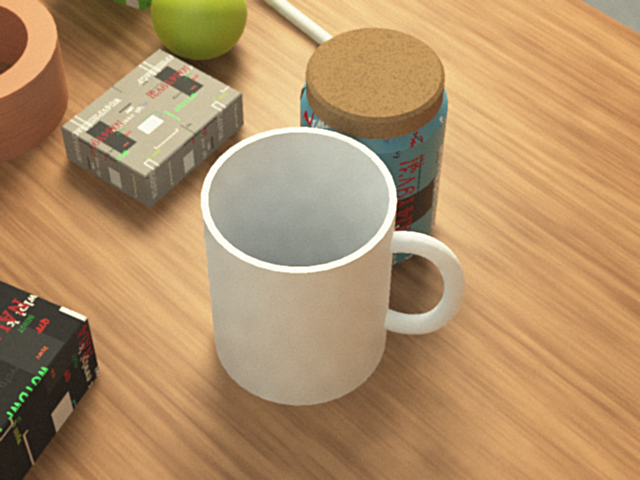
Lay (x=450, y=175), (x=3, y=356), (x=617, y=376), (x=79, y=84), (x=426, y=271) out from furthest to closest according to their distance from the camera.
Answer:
1. (x=79, y=84)
2. (x=450, y=175)
3. (x=426, y=271)
4. (x=617, y=376)
5. (x=3, y=356)

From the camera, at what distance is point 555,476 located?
2.024 ft

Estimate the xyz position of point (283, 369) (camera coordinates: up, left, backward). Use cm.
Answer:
(-6.3, 1.8, -61.9)

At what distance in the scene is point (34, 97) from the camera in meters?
0.734

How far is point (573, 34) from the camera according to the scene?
0.825 meters

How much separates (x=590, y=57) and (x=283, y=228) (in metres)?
0.262

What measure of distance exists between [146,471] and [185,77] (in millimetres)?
251

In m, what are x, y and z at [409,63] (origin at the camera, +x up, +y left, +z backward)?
(0.088, -0.045, -0.636)

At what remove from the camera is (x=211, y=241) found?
581 mm

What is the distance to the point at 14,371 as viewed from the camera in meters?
0.595

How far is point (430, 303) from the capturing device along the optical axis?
68.4 centimetres

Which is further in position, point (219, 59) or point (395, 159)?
point (219, 59)

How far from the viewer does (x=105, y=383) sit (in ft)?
2.132

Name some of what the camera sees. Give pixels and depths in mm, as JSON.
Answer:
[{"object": "mug", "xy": [309, 224], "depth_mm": 668}]

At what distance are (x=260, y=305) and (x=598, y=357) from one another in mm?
191

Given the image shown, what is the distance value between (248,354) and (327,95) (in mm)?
132

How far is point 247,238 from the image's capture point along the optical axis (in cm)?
66.1

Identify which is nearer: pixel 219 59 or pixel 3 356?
pixel 3 356
